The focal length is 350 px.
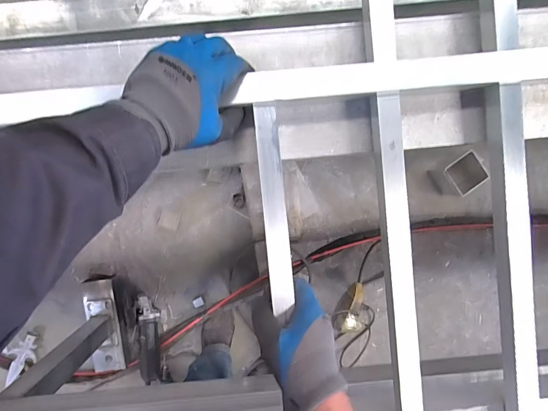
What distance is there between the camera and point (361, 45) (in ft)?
1.328

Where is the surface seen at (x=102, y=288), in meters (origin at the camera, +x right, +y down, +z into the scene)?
(-0.518, 0.249, 1.056)

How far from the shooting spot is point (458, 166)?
1.025m

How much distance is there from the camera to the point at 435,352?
3.755 ft

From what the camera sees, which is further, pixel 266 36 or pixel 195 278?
pixel 195 278

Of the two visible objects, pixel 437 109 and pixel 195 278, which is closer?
pixel 437 109

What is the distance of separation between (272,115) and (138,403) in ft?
2.018

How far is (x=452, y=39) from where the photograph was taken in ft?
1.367

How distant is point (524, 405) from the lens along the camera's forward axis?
0.413 metres

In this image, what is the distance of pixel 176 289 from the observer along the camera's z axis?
110.4 cm

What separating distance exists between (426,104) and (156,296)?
962 mm

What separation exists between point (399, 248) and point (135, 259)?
0.891 m

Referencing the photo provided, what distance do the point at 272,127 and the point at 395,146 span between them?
13.8 centimetres

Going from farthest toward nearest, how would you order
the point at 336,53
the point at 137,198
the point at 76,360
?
the point at 137,198, the point at 76,360, the point at 336,53

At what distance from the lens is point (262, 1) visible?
23.14 inches

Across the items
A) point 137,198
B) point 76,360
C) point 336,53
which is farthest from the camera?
point 137,198

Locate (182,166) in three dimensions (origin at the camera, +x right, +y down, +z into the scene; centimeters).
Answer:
(-27.5, -11.8, 104.7)

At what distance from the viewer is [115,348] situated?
42.08 inches

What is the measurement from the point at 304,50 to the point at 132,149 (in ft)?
0.787

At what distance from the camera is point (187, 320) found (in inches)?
43.02

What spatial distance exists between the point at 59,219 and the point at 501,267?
1.496ft

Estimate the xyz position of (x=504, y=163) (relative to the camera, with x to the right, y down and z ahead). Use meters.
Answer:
(0.261, -0.048, 0.396)

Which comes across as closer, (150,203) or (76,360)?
(76,360)
